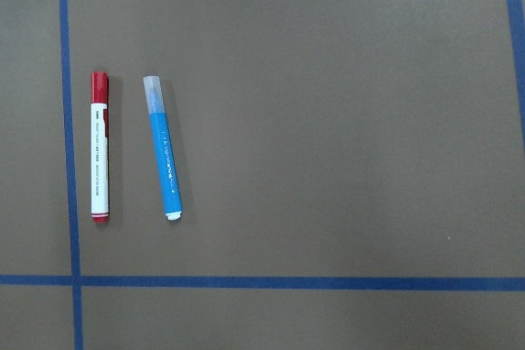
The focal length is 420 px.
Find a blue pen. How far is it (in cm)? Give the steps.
Position in the image: (162, 142)
Edge pixels: (151, 76), (174, 219)
Apparent size = sqrt((174 - 151)^2 + (219 - 76)^2) = 145 px
Real size ≈ 13.2 cm
Distance from the camera = focal length * real size / apparent size = 420 * 13.2 / 145 = 38.2 cm
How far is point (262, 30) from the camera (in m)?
0.371
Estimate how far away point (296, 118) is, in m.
0.357
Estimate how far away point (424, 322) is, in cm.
32.0
